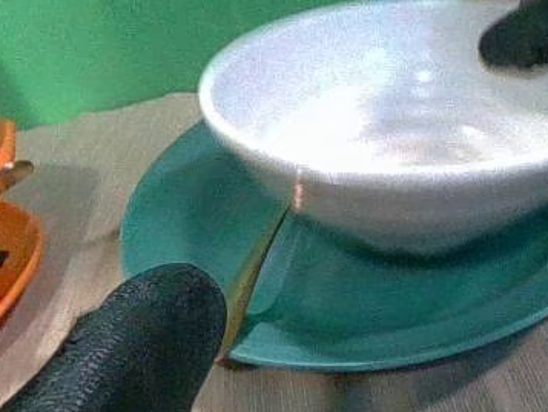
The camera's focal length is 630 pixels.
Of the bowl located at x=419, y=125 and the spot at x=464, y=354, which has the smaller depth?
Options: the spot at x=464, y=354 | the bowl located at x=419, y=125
the spot at x=464, y=354
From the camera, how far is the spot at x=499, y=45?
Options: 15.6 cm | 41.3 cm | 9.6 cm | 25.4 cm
25.4 cm
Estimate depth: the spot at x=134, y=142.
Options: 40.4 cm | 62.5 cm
40.4 cm
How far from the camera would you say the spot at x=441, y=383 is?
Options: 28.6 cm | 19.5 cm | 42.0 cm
19.5 cm
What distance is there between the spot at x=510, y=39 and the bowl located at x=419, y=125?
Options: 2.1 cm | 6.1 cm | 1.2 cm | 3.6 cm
6.1 cm
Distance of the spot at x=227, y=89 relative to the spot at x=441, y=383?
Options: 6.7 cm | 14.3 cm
14.3 cm
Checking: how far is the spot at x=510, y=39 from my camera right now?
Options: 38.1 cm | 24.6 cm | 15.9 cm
24.6 cm
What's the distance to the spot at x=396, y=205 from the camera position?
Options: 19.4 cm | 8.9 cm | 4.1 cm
19.4 cm
